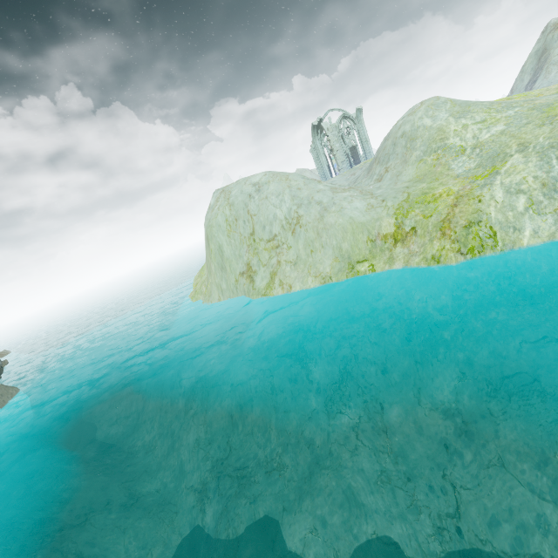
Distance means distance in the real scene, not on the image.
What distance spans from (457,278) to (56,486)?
913 inches

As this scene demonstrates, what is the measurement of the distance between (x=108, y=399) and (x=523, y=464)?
94.6ft

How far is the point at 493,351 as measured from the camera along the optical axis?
10.5 m

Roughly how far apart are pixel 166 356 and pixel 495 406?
22598 millimetres

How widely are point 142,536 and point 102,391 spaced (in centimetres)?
1528

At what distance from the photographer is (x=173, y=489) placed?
1605cm

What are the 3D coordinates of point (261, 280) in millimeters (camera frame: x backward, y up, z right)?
(-20250, -95, -1297)

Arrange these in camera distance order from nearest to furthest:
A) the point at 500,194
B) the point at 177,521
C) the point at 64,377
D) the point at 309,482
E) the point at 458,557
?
the point at 458,557 → the point at 309,482 → the point at 500,194 → the point at 177,521 → the point at 64,377

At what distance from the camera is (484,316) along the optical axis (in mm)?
11305

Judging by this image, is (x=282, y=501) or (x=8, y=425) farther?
(x=8, y=425)

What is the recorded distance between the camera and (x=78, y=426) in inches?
905

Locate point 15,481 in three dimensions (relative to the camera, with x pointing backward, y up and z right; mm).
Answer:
(-15203, -11046, -14372)

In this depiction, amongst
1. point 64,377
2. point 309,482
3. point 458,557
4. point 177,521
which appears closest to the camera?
point 458,557

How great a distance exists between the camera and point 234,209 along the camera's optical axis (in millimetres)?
22516

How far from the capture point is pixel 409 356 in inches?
487

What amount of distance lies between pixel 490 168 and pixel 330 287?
9.94 metres

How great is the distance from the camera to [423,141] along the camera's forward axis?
1827cm

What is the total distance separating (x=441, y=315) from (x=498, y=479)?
19.3 ft

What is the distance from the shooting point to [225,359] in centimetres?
1841

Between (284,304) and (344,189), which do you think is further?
(344,189)

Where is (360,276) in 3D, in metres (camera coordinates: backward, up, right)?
(-15.88, 0.12, 4.64)

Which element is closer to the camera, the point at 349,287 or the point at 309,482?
the point at 309,482

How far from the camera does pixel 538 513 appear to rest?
27.5 ft
